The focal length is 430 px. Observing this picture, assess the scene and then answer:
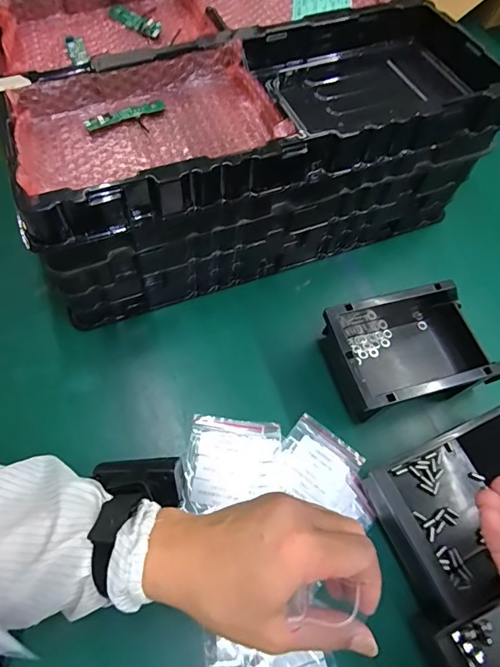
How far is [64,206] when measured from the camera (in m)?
0.299

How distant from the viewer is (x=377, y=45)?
1.564 feet

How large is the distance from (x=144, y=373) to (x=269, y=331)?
0.148 meters

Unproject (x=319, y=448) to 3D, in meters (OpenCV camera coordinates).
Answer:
(0.064, 0.108, 0.417)

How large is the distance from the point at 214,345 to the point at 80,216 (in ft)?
0.699

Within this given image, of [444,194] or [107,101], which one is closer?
[107,101]

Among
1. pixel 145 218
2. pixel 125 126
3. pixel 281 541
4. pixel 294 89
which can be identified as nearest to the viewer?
pixel 281 541

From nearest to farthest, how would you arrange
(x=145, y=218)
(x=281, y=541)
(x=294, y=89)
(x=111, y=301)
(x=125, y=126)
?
(x=281, y=541) < (x=145, y=218) < (x=125, y=126) < (x=111, y=301) < (x=294, y=89)

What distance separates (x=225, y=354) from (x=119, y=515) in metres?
0.220

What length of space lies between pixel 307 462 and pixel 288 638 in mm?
156

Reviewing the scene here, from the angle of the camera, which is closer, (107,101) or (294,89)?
(107,101)

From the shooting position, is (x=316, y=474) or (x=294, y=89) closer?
(x=316, y=474)

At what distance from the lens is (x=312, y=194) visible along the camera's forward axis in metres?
0.403

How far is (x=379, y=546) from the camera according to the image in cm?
39.9

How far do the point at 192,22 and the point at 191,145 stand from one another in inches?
8.57

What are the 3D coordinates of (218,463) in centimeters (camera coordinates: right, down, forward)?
(-3.0, 12.0, 40.5)

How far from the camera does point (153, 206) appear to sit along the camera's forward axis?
0.332m

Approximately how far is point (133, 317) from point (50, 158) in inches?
7.08

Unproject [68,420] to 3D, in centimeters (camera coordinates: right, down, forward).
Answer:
(-18.5, 8.8, 42.8)

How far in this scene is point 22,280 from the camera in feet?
1.535

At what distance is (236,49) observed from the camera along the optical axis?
0.399m

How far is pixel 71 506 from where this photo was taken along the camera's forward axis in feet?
0.998

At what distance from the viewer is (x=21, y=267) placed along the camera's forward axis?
47.0 centimetres
